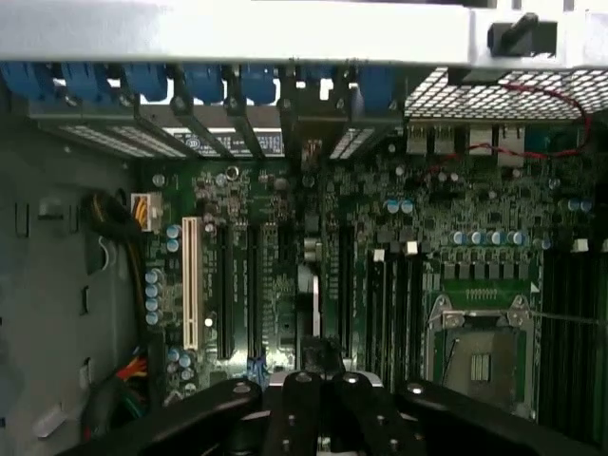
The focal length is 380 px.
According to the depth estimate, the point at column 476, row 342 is 25.8 cm from the camera.
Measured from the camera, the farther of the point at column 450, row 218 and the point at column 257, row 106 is the point at column 450, row 218.
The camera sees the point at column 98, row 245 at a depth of 20.7 cm.
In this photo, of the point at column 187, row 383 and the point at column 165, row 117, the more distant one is the point at column 187, row 383.
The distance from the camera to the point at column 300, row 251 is 25.4 cm.
